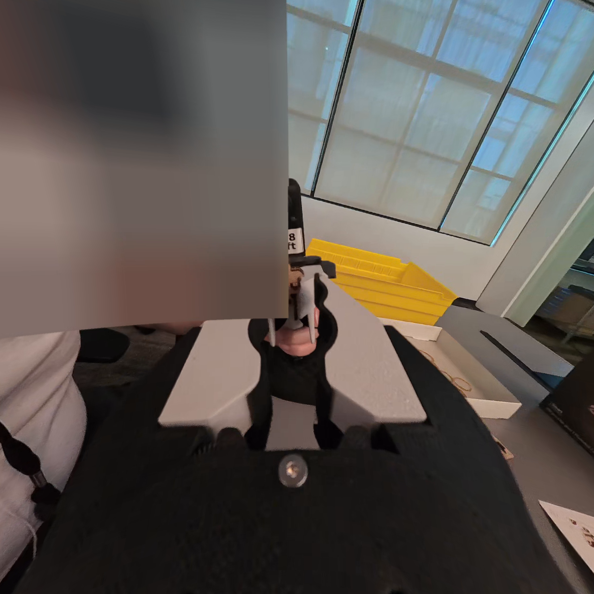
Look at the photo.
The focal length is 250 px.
Question: distance the surface at x=390, y=432 and the surface at x=13, y=417
(Unit: centimeters) Return JSON.
Answer: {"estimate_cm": 31}

Question: Is the surface at x=529, y=328 less than 660 cm away from where the picture was taken? Return JSON.
Answer: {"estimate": true}

Question: Quick one: depth of the surface at x=390, y=432 in centimeters? Return JSON.
Answer: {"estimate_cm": 6}

Question: Camera-to-surface at x=244, y=372 range in centimeters? Return JSON.
Answer: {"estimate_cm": 8}

Question: I'd like to know how much farther the surface at x=320, y=4 is than the surface at x=257, y=580 from where the camera is. (Unit: centimeters) Return JSON.
Answer: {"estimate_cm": 206}

